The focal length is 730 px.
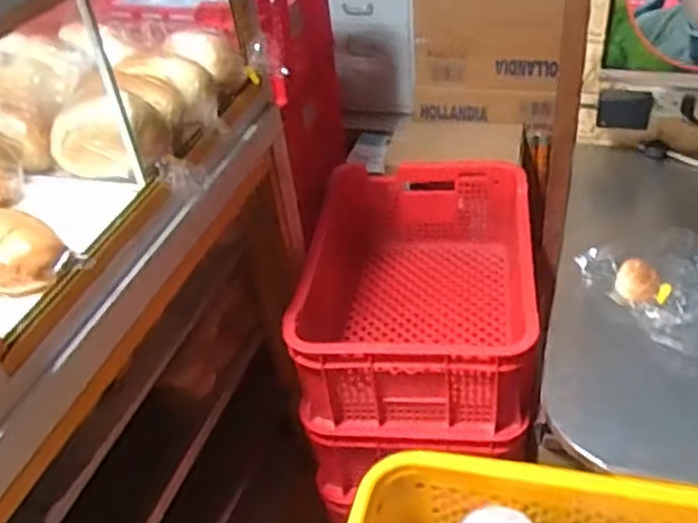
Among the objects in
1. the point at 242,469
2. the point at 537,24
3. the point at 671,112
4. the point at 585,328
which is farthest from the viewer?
the point at 537,24

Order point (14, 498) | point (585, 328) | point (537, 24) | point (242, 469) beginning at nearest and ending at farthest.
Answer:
point (14, 498) → point (585, 328) → point (242, 469) → point (537, 24)

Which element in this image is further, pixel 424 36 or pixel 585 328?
pixel 424 36

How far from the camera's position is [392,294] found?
1.354m

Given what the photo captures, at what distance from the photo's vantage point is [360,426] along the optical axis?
3.662 ft

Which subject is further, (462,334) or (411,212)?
(411,212)

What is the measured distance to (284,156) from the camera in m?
1.104

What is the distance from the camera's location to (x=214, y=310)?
1.132m

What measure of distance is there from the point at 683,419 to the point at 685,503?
8.9 cm

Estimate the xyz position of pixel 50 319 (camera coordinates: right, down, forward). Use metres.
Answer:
(-0.272, 0.054, 0.691)

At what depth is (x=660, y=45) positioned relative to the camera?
0.867 metres

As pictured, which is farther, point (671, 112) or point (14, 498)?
point (671, 112)

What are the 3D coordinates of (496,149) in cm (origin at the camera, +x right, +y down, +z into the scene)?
(30.0, -22.6, 146.6)

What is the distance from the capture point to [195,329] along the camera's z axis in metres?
1.098

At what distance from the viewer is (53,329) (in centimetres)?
69.3

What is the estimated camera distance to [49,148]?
885 millimetres

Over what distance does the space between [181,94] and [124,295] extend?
0.882ft

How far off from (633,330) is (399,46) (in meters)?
1.131

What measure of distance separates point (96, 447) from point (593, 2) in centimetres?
85.3

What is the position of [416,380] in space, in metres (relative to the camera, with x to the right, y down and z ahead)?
(0.099, 0.173, 1.049)

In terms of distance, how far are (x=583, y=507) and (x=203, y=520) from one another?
659mm

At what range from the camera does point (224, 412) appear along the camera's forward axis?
1.172 m

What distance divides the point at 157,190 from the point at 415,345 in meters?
0.549
